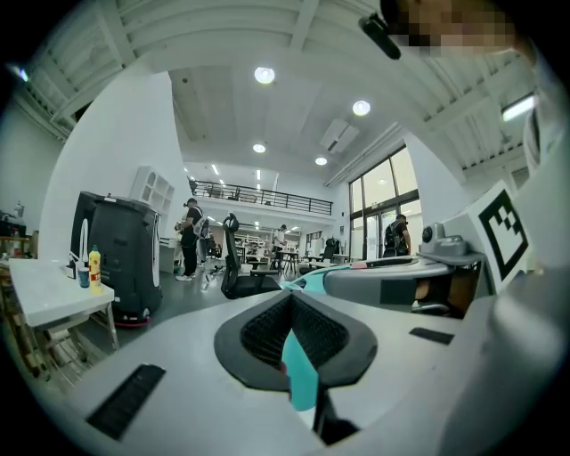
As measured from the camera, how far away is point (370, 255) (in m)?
4.433

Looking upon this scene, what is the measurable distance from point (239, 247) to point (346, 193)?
203.97 inches

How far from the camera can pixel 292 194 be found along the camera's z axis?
6361 millimetres

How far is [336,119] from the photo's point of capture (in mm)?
3632

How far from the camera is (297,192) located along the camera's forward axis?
6472mm

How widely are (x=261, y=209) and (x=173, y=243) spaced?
405.0 cm

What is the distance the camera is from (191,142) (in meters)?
4.969

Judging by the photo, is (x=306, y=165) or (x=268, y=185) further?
(x=268, y=185)

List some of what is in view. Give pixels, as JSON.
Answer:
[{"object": "tall windows", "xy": [385, 209]}]

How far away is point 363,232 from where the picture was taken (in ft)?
15.840

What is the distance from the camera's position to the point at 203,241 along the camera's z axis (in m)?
2.353

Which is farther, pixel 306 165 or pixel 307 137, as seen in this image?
pixel 306 165

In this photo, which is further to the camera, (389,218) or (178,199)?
(389,218)

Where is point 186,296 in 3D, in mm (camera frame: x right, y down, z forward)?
(-1377, 949, 1467)

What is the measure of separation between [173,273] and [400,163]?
6.801m

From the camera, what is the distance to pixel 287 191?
6.420 meters

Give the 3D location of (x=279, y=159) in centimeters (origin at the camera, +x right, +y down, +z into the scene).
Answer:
(-37.8, -315.6, 591.8)

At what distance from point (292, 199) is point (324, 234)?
241.2 centimetres
